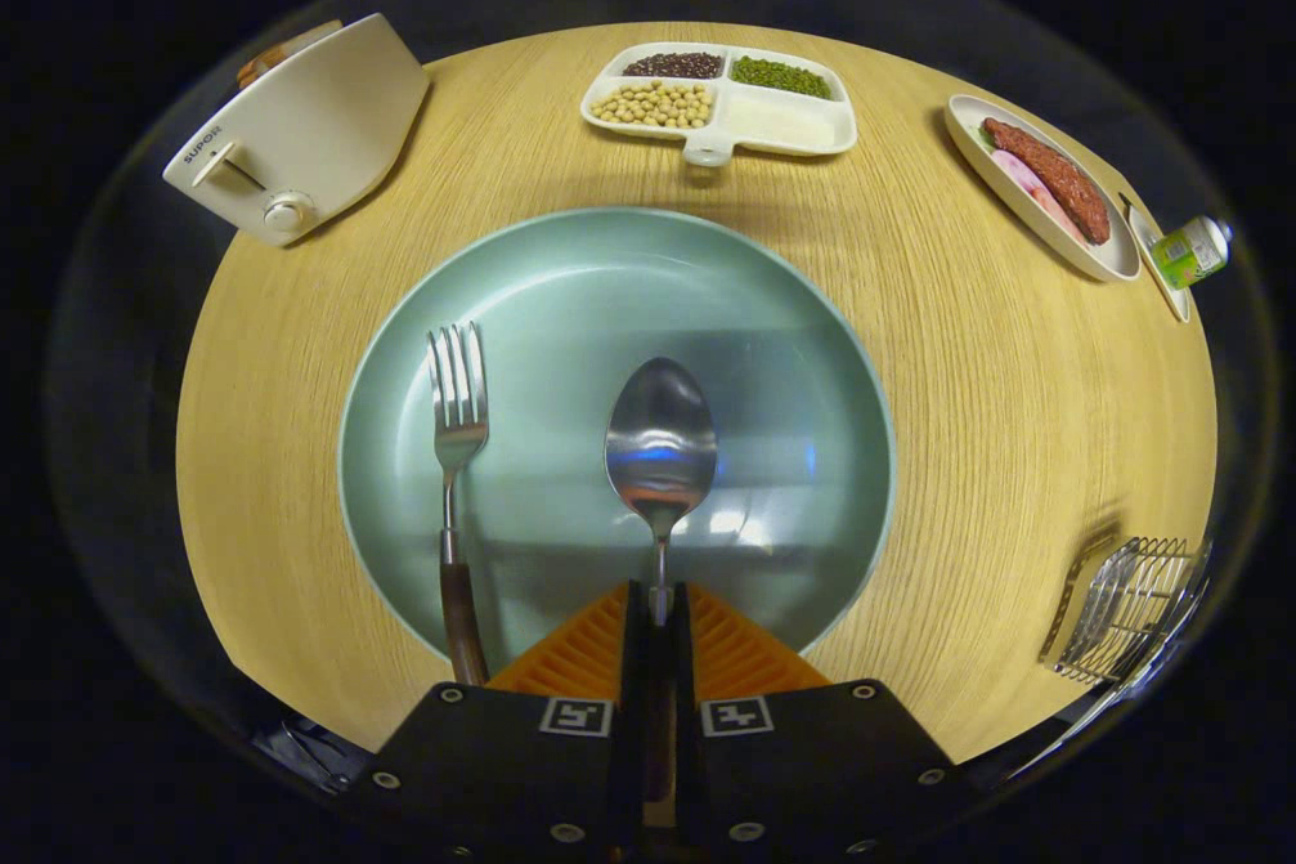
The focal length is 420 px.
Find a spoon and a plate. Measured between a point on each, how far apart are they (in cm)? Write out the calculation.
Spoon: at (660, 448), depth ≈ 14.3 cm
Plate: at (547, 273), depth ≈ 15.9 cm
Offset in the image plane ≈ 9.2 cm
Depth offset = 15.9 − 14.3 = 1.6 cm
Straight-line distance = √(offset in the image plane² + depth offset²) = √(9.2² + 1.6²) = 9.3 cm
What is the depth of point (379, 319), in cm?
17.5
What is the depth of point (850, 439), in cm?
14.0
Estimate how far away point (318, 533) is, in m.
0.16
